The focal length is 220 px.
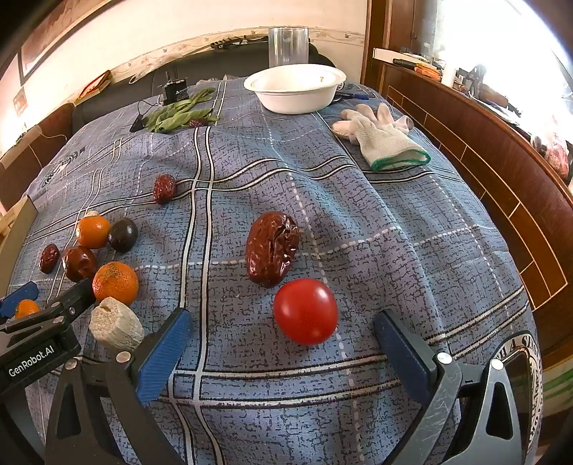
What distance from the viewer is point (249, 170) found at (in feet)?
0.566

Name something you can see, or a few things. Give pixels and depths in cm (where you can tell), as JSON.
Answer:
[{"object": "large wrinkled date", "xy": [273, 248], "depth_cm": 11.4}, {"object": "cherry tomato", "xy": [305, 311], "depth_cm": 9.1}, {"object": "blue plaid cloth", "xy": [358, 222], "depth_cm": 13.3}, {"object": "white bowl", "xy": [295, 88]}]

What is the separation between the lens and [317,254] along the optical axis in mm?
132

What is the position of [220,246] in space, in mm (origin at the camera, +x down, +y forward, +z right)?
(0, 137, -40)

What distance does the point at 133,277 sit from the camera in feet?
0.360

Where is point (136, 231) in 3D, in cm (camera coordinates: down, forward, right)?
(-1.2, 13.9, -11.1)

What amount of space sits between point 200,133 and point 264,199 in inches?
4.83

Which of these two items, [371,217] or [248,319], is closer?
[248,319]

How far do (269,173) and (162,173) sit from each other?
113mm

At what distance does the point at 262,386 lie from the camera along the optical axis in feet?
0.280

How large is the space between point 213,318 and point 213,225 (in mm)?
67

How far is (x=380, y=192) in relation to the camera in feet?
0.555

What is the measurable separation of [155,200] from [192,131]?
0.334 feet

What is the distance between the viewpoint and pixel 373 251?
0.118 m

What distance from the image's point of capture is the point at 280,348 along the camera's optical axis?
9.9 cm

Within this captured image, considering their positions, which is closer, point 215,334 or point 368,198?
point 215,334

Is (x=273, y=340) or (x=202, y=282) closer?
(x=273, y=340)

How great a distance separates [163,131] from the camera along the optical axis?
0.253 m
